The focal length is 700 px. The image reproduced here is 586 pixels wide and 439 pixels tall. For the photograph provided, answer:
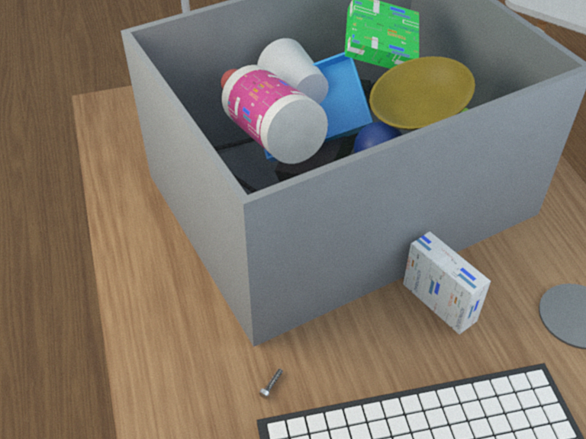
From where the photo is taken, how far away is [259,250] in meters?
0.640

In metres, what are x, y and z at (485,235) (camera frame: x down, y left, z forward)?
(0.019, -0.232, 0.847)

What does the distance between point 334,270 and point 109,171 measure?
37.0cm

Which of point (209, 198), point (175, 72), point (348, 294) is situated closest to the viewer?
point (209, 198)

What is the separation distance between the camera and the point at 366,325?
30.25 inches

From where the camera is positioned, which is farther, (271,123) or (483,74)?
(483,74)

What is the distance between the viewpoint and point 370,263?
0.755m

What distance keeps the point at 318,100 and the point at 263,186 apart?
0.465ft

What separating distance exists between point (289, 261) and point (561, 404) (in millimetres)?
302

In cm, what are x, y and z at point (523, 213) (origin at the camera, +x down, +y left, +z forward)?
(-0.7, -28.2, 86.0)

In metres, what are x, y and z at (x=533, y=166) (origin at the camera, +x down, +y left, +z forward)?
(-0.060, -0.272, 0.794)

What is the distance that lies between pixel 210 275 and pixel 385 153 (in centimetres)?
27.9

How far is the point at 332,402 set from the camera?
2.315ft

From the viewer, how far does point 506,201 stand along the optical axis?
816 millimetres

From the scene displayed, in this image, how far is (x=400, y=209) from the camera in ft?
2.343

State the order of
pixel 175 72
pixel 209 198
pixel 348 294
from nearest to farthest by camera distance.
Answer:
pixel 209 198 < pixel 348 294 < pixel 175 72

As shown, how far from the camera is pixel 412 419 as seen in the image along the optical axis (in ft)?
2.214

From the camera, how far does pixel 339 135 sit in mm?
814

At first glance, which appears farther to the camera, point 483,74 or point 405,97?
point 483,74

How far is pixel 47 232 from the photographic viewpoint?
1.998 m

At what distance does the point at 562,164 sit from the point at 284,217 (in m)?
0.492

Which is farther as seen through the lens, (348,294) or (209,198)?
(348,294)

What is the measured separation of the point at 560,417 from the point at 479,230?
0.238 meters
